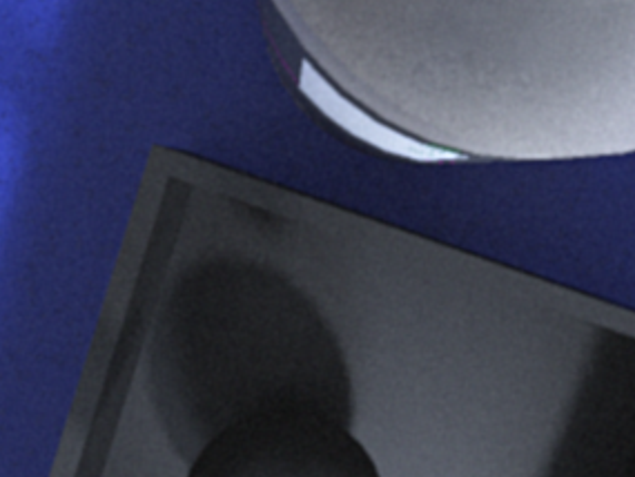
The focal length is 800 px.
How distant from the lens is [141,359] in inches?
7.08

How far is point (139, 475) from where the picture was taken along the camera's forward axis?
182 mm

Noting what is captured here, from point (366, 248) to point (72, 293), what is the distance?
67mm

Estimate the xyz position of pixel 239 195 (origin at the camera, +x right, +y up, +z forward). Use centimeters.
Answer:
(-1.3, 0.7, 13.5)

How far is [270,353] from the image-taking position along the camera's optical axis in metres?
0.181

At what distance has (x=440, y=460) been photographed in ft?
0.604

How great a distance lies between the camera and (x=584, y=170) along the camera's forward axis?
183 millimetres

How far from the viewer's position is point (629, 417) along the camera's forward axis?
18.5 centimetres

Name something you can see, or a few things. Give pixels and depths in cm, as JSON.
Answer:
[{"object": "tray", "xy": [477, 437], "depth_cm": 18.4}, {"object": "bottle", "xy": [546, 3], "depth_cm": 6.6}]

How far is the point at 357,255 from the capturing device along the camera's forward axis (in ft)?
0.589

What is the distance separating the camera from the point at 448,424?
184mm

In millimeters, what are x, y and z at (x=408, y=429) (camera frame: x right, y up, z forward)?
(21, -45, 183)
